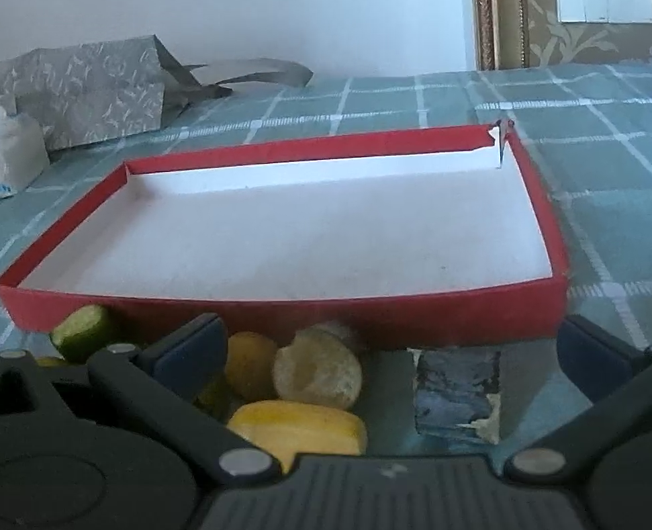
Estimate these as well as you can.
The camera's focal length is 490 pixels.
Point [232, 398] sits twenty-one centimetres from the camera.
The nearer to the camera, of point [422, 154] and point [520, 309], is point [520, 309].
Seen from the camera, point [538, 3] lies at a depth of sixty-two centimetres.
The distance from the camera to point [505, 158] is thirty-four centimetres.
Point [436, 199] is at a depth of thirty-three centimetres.
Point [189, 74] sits sixty-two centimetres from the camera.
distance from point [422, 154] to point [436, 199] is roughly five centimetres
